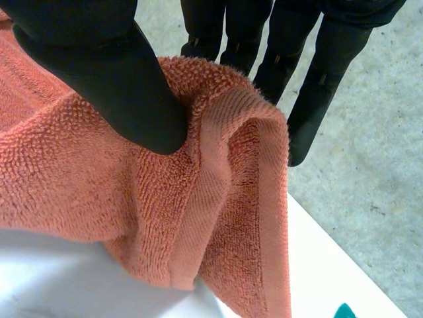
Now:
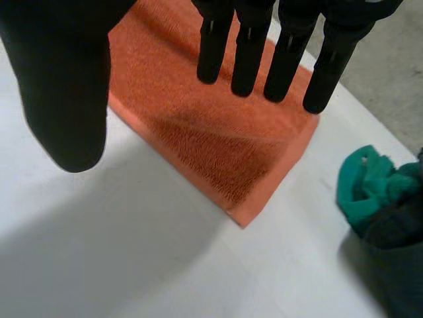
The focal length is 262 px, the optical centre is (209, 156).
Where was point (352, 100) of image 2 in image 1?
[316, 229]
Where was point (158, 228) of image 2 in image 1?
out of view
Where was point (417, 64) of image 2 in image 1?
[373, 200]
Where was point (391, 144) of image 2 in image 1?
[360, 283]
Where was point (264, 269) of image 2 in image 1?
out of view
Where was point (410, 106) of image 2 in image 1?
[371, 239]
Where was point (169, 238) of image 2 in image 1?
out of view
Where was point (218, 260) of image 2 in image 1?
out of view
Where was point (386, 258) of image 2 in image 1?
out of view
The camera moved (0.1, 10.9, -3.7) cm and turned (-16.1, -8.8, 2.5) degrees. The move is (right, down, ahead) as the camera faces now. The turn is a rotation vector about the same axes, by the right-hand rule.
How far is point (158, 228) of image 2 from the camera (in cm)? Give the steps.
Same point in image 1: out of view, so can't triangulate
Depth by eye ~ 16.3 cm
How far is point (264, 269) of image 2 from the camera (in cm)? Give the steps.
Same point in image 1: out of view, so can't triangulate
Depth by eye ~ 18.1 cm
